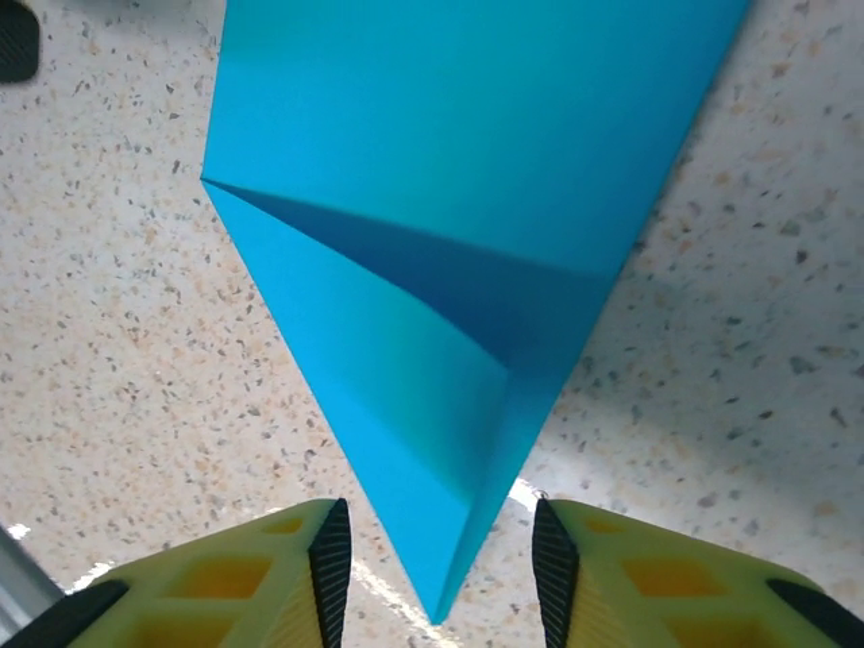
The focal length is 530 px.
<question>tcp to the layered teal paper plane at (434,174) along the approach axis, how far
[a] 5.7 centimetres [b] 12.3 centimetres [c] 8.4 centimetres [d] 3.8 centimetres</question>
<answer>a</answer>
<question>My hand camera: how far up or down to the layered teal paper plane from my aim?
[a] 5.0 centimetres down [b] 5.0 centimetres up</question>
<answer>b</answer>
